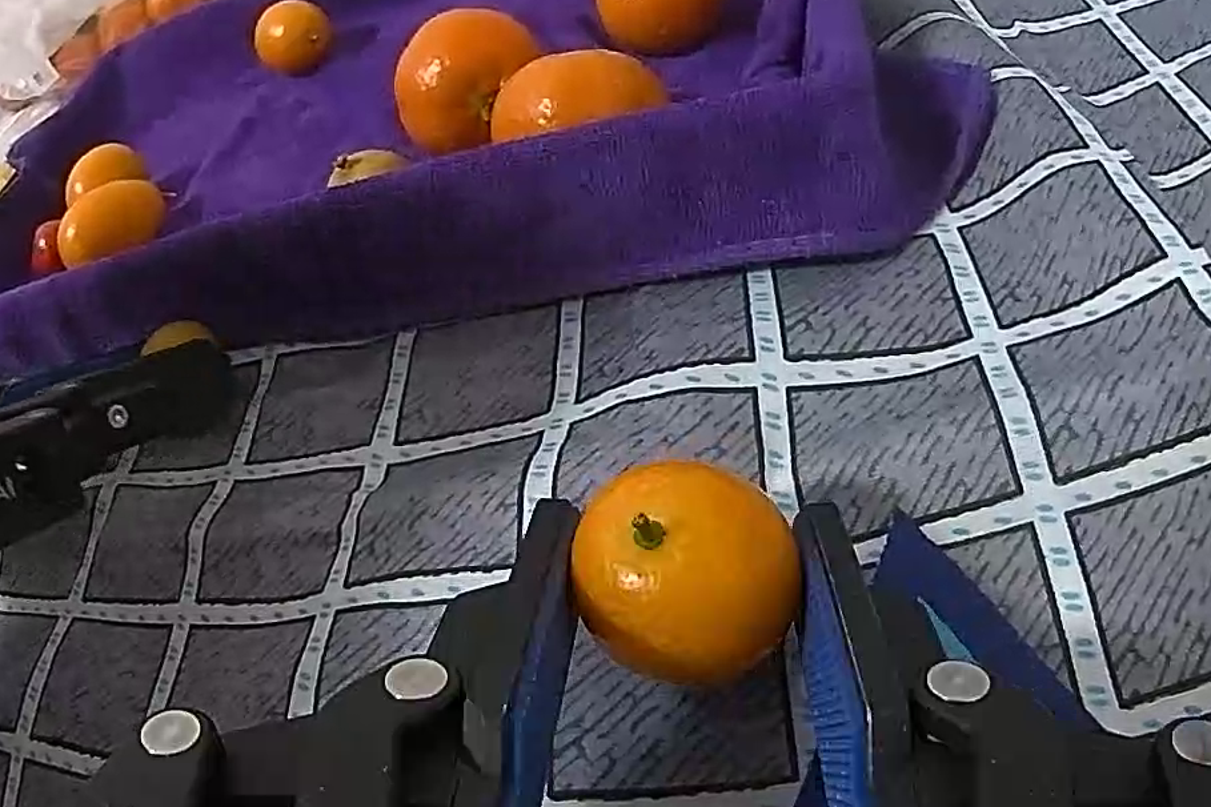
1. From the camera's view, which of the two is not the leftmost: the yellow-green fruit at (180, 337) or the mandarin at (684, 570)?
the mandarin
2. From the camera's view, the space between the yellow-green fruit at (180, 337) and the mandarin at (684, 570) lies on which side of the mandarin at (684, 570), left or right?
left
